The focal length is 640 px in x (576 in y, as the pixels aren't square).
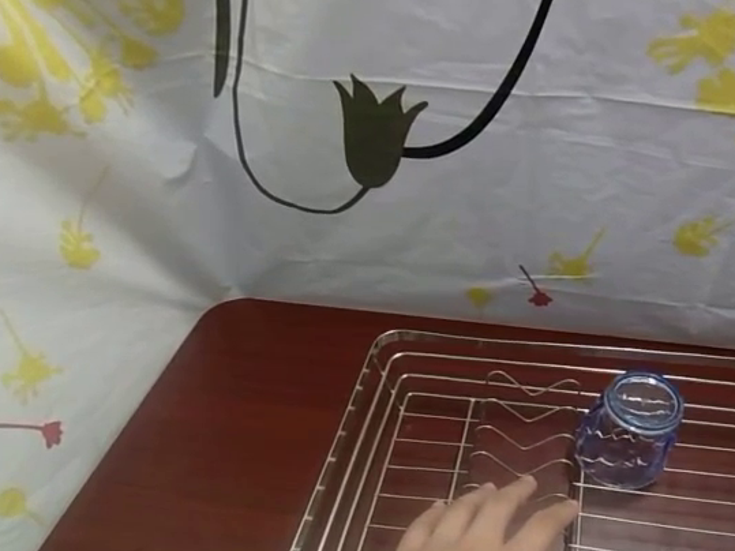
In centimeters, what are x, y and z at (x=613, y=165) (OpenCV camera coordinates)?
(19.5, -9.9, 49.8)

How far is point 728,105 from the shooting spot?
43.5 cm

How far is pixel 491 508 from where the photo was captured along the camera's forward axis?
353mm

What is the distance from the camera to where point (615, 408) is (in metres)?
0.455

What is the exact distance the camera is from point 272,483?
23.02 inches

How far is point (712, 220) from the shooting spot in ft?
1.652

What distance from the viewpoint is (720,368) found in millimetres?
486

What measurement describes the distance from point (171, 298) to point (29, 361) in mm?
169

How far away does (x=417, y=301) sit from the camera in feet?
2.302

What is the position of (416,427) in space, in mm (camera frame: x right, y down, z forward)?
(46, 162, 606)

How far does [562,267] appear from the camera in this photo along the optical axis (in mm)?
595

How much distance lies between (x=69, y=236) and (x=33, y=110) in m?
0.117

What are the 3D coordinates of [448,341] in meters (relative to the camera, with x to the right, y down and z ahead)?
(0.080, 0.073, 0.637)

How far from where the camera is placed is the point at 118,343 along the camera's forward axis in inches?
25.39

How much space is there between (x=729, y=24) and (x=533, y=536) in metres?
0.380

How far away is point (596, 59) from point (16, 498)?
56.5cm

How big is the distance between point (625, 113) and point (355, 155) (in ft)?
0.732
